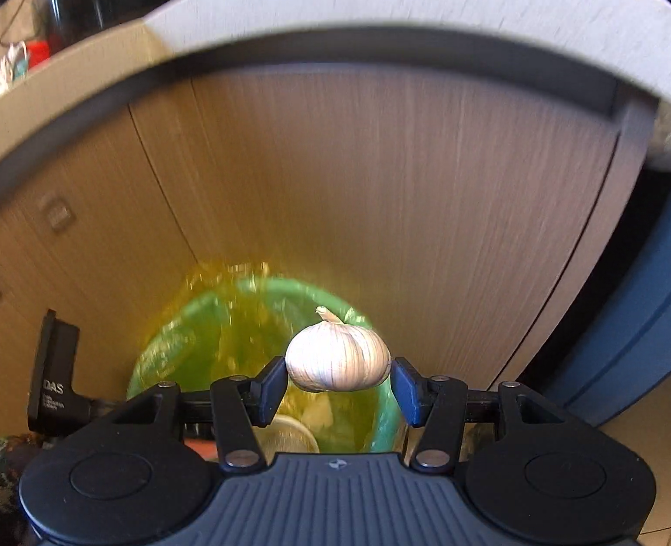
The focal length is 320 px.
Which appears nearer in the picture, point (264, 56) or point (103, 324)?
point (264, 56)

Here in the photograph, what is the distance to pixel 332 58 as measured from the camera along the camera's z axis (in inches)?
7.74

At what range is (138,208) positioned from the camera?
1.038 feet

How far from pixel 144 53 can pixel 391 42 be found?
0.237 m

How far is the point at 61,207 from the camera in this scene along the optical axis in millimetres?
221

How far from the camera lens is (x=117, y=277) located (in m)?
0.327

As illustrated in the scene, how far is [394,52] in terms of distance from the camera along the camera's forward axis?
0.565 ft

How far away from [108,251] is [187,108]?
181mm

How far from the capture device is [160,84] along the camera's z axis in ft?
0.865

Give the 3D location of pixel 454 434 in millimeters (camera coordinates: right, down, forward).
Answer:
(27, 37, 64)

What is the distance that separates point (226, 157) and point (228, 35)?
0.150 meters

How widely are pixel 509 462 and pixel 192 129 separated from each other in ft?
1.274

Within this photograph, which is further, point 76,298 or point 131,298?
point 131,298

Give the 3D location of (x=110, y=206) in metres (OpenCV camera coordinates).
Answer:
(-0.237, -0.072, 0.278)

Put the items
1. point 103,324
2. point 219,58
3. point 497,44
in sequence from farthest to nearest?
point 103,324 → point 219,58 → point 497,44

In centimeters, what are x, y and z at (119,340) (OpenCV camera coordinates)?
(-28.6, 8.6, 35.4)

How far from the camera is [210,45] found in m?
0.221

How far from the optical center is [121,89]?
0.747ft

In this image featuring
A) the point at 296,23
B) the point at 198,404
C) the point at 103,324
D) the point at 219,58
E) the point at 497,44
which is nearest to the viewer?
the point at 198,404

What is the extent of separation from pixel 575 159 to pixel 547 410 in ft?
0.567

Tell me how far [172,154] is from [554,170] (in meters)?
0.371

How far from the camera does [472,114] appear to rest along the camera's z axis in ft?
0.590
